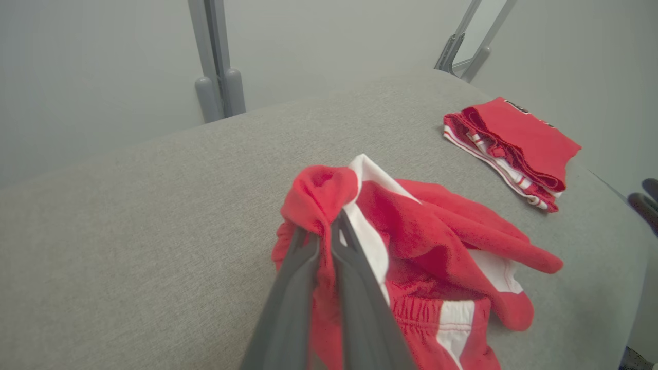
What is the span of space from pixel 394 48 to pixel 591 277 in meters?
0.879

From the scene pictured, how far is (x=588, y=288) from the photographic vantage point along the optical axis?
0.846 feet

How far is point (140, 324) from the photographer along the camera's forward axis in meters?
0.172

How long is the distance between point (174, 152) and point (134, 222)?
9.4 cm

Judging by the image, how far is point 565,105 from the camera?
0.828 meters

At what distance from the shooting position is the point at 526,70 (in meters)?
0.904

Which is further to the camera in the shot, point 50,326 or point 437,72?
point 437,72

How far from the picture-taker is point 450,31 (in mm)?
1040

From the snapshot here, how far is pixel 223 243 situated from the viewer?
21.6 centimetres

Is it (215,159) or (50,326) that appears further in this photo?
(215,159)

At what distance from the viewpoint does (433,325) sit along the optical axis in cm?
15.1

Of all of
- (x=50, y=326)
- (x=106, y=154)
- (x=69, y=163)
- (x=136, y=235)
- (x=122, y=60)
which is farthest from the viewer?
(x=69, y=163)

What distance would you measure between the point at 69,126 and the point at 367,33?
78.2cm

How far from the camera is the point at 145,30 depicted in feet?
1.456

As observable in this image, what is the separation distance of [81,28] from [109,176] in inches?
12.89

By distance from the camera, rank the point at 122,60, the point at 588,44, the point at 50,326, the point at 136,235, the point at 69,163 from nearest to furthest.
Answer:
the point at 50,326 → the point at 136,235 → the point at 122,60 → the point at 69,163 → the point at 588,44

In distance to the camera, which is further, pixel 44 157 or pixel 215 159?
pixel 44 157

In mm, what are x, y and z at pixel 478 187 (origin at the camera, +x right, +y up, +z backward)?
(186, -10, -317)

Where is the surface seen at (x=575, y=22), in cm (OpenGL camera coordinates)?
(76.2, 48.9, -74.2)

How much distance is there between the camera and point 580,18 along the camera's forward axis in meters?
0.729

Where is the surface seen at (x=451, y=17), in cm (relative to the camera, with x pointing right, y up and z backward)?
(47.8, 63.4, -97.7)

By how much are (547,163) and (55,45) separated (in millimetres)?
752

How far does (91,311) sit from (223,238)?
101 millimetres
